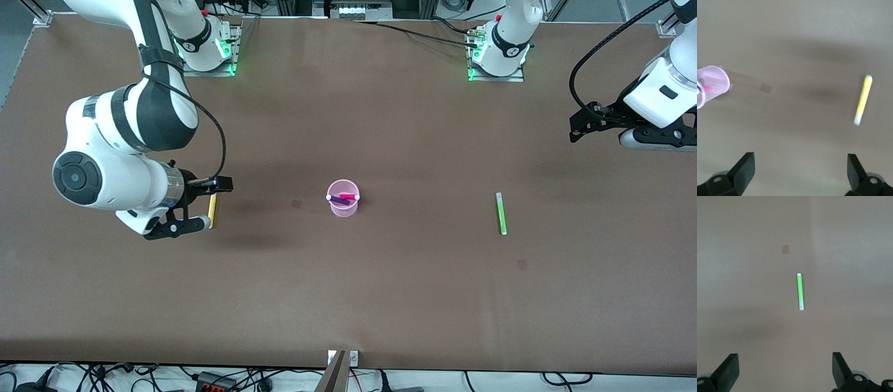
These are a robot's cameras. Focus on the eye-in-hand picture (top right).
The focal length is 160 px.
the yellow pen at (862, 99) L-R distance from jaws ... Right by 13.9 centimeters.
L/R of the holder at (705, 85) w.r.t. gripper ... Left.
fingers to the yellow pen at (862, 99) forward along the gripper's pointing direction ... 23.8 centimeters.
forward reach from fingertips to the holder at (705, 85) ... 20.2 centimeters.
